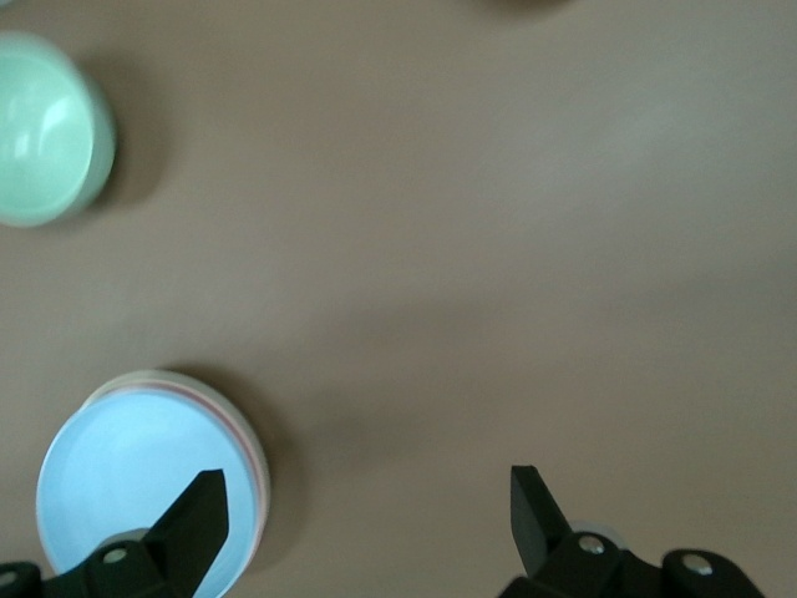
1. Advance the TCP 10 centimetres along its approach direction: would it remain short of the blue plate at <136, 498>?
Yes
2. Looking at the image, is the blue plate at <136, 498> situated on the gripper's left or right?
Left
